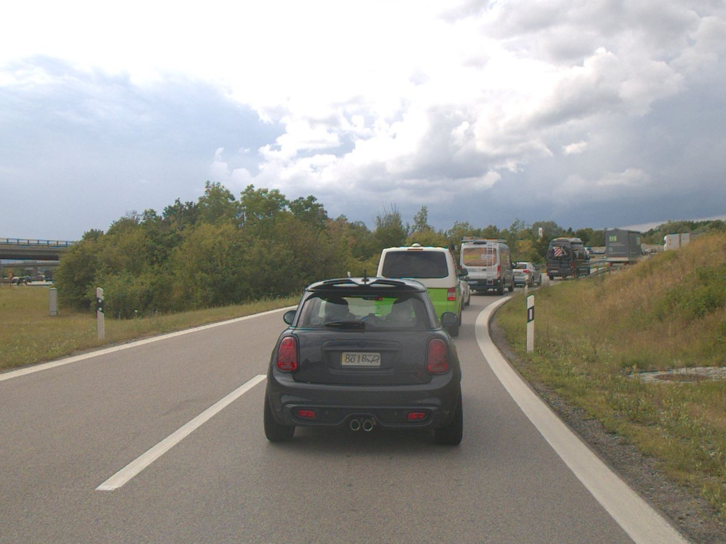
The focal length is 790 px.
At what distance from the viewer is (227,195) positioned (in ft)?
192

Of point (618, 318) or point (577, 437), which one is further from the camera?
point (618, 318)

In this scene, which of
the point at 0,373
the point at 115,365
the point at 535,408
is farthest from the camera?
the point at 115,365

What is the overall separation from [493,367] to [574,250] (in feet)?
150

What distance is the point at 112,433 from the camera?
7.30 meters

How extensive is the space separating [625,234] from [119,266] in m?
48.0

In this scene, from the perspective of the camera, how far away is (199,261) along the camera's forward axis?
42238 millimetres

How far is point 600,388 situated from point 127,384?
631 cm

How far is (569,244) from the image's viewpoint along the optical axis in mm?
56283

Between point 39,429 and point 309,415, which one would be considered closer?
point 309,415

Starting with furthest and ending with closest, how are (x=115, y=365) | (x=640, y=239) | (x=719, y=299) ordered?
(x=640, y=239) → (x=719, y=299) → (x=115, y=365)

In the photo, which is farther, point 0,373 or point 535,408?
point 0,373

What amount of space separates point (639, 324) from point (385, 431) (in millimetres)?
13661

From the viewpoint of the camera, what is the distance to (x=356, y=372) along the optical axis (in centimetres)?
648

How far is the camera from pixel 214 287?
132 feet

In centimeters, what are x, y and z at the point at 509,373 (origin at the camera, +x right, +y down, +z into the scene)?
(213, 141, 1151)

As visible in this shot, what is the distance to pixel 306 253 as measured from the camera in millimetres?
46692

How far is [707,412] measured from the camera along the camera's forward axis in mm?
7650

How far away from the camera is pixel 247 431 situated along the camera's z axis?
23.7 ft

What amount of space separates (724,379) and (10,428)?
27.6 ft

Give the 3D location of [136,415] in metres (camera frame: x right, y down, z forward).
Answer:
(-2.35, 1.42, 8.11)

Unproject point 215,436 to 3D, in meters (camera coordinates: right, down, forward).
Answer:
(-1.35, 1.43, 7.18)

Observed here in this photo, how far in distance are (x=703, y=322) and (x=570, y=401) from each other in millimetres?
8577
